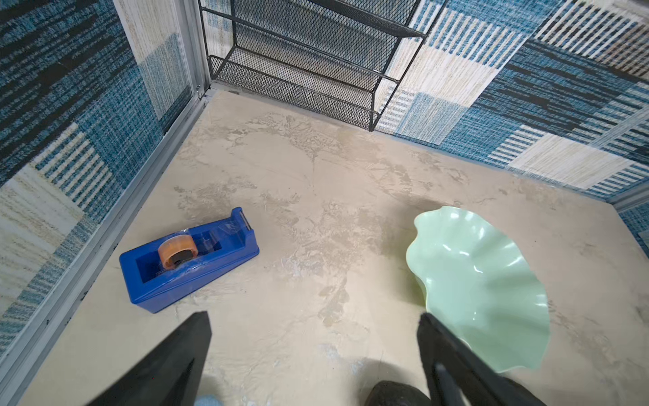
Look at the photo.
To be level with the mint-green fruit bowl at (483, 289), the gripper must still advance 0.22 meters.
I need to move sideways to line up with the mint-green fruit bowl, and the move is 0.31 meters right.
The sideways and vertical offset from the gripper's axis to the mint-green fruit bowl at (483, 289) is 0.31 meters right and 0.23 meters down.
